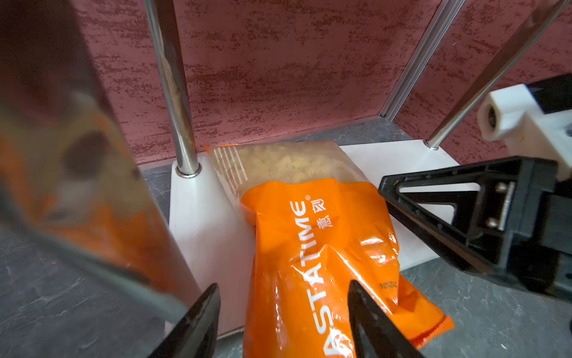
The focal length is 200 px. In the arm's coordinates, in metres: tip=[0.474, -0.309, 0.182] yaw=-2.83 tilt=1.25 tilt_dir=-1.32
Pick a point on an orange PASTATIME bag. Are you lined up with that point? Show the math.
Orange PASTATIME bag: at (309, 248)
Spot straight below the gripper: (266, 324)
Error right in the image ≈ 0.030 m
Error up in the image ≈ 0.046 m
Image right, in the arm's axes = (cos(yaw), sin(yaw)) = (cos(-2.83), sin(-2.83)) = (-0.952, -0.307)
Image up, in the arm's axes = (-sin(yaw), cos(yaw)) = (0.307, -0.952)
Move = error right * image right + error up * image up = 0.030 * (-0.952, -0.307) + 0.046 * (0.307, -0.952) = (-0.014, -0.053) m
Target = tip + move = (0.474, -0.309) + (-0.014, -0.053) = (0.460, -0.362) m
Distance to move = sqrt((-0.014)^2 + (-0.053)^2) = 0.055 m
Lined up (within 0.02 m)? 0.055 >= 0.02, so no
